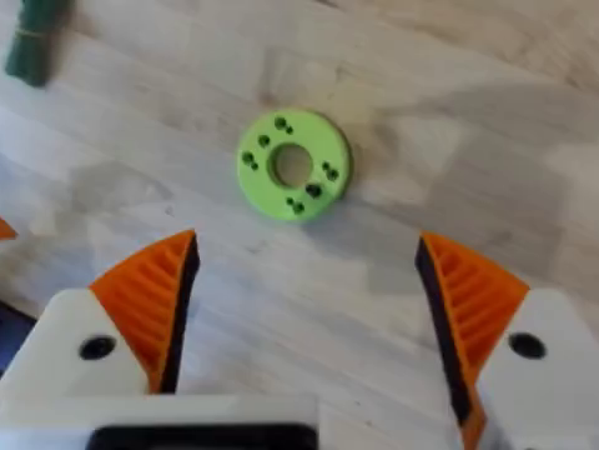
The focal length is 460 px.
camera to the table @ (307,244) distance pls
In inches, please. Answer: 15.1 in
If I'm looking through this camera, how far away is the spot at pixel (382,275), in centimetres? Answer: 37.5 cm
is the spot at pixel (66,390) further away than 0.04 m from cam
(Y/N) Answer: Y
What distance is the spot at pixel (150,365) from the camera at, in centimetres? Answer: 11.4 cm
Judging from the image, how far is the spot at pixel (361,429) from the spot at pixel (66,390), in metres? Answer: 0.358 m
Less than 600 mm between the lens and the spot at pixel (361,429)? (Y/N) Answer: Y
